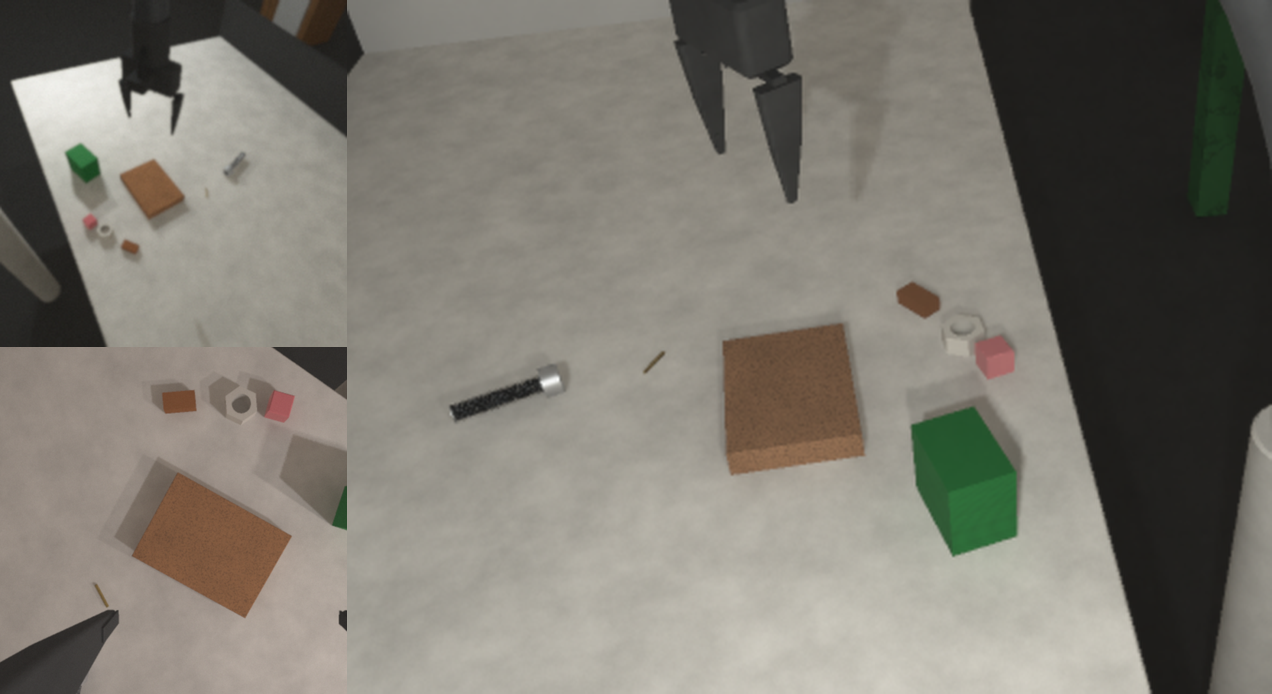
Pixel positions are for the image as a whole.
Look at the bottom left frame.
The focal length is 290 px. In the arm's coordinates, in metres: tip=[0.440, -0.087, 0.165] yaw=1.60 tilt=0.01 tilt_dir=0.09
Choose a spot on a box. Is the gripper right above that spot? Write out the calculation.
Box: pixel (211, 545)
Going straight down, the gripper lands at: (216, 545)
Gap right in the image ≈ -0.006 m
Gap up in the image ≈ -0.001 m
Image right, in the arm's axes = (cos(yaw), sin(yaw)) = (cos(1.60), sin(1.60)) = (-0.029, 1.000)
Image up, in the arm's axes = (-sin(yaw), cos(yaw)) = (-1.000, -0.029)
Move = gap right * image right + gap up * image up = -0.006 * (-0.029, 1.000) + (-0.001) * (-1.000, -0.029) = (0.001, -0.006) m
New position = tip + move = (0.440, -0.087) + (0.001, -0.006) = (0.441, -0.093) m
Distance to move = sqrt(0.001^2 + (-0.006)^2) = 0.006 m
Lined up (within 0.02 m)? 0.006 < 0.02, so yes
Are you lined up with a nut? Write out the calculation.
Nut: pixel (244, 397)
Going straight down, the gripper lands at: (216, 545)
Gap right in the image ≈ 0.037 m
Gap up in the image ≈ 0.190 m
Image right, in the arm's axes = (cos(yaw), sin(yaw)) = (cos(1.60), sin(1.60)) = (-0.029, 1.000)
Image up, in the arm's axes = (-sin(yaw), cos(yaw)) = (-1.000, -0.029)
Move = gap right * image right + gap up * image up = 0.037 * (-0.029, 1.000) + 0.190 * (-1.000, -0.029) = (-0.191, 0.031) m
New position = tip + move = (0.440, -0.087) + (-0.191, 0.031) = (0.249, -0.056) m
Distance to move = sqrt((-0.191)^2 + 0.031^2) = 0.193 m
Lined up (within 0.02 m)? 0.193 >= 0.02, so no
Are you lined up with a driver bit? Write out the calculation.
Driver bit: pixel (101, 596)
Going straight down, the gripper lands at: (216, 545)
Gap right in the image ≈ -0.155 m
Gap up in the image ≈ -0.074 m
Image right, in the arm's axes = (cos(yaw), sin(yaw)) = (cos(1.60), sin(1.60)) = (-0.029, 1.000)
Image up, in the arm's axes = (-sin(yaw), cos(yaw)) = (-1.000, -0.029)
Move = gap right * image right + gap up * image up = -0.155 * (-0.029, 1.000) + (-0.074) * (-1.000, -0.029) = (0.078, -0.153) m
New position = tip + move = (0.440, -0.087) + (0.078, -0.153) = (0.518, -0.240) m
Distance to move = sqrt(0.078^2 + (-0.153)^2) = 0.172 m
Lined up (within 0.02 m)? 0.172 >= 0.02, so no
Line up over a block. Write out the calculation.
Block: pixel (179, 401)
Going straight down, the gripper lands at: (216, 545)
Gap right in the image ≈ -0.048 m
Gap up in the image ≈ 0.182 m
Image right, in the arm's axes = (cos(yaw), sin(yaw)) = (cos(1.60), sin(1.60)) = (-0.029, 1.000)
Image up, in the arm's axes = (-sin(yaw), cos(yaw)) = (-1.000, -0.029)
Move = gap right * image right + gap up * image up = -0.048 * (-0.029, 1.000) + 0.182 * (-1.000, -0.029) = (-0.181, -0.053) m
New position = tip + move = (0.440, -0.087) + (-0.181, -0.053) = (0.259, -0.140) m
Distance to move = sqrt((-0.181)^2 + (-0.053)^2) = 0.189 m
Lined up before the move (within 0.02 m)? 0.189 >= 0.02, so no
